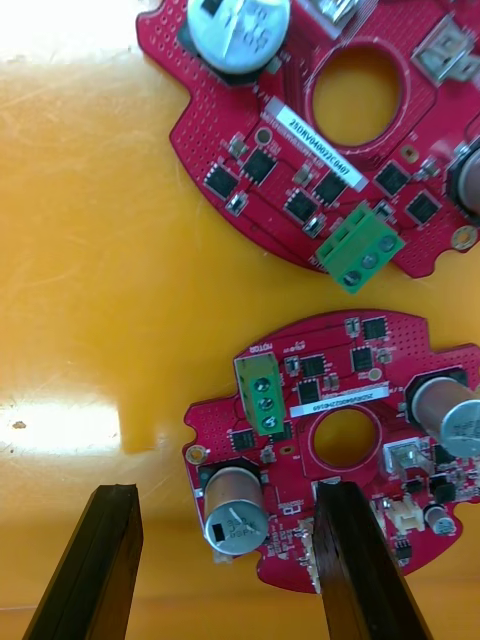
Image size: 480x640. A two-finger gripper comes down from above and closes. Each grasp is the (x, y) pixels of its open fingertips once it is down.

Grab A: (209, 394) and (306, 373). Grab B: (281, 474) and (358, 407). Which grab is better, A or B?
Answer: A

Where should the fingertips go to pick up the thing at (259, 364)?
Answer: [[198, 399], [318, 374]]

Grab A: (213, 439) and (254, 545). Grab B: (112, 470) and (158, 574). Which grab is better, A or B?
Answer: A

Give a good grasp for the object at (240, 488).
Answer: [[163, 498], [304, 488]]

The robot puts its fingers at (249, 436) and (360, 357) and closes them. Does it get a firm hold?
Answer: No

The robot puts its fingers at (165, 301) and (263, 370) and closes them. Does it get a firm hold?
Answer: No

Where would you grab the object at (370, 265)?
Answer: [[301, 197], [396, 281]]

